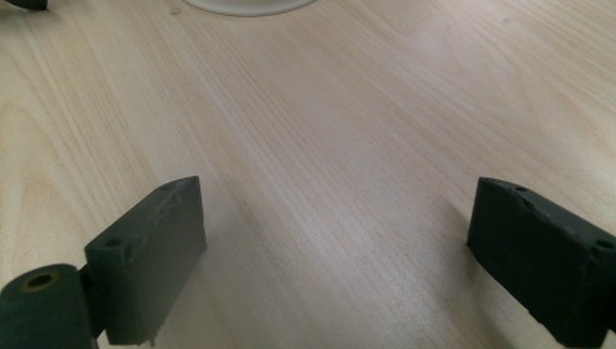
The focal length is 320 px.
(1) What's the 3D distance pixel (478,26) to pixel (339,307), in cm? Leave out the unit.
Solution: 14.5
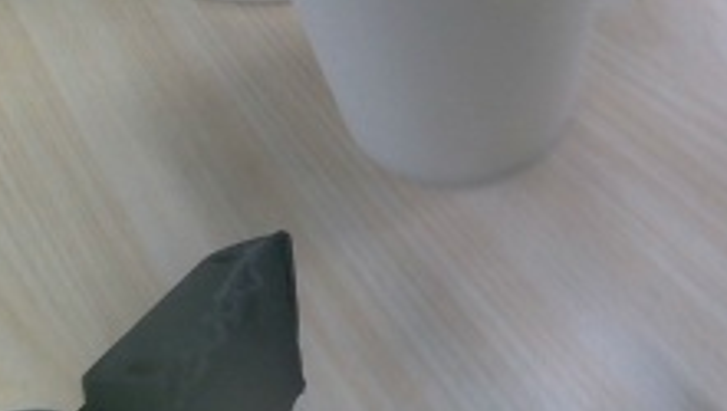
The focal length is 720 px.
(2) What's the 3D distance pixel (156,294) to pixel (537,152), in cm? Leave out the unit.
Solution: 8.5
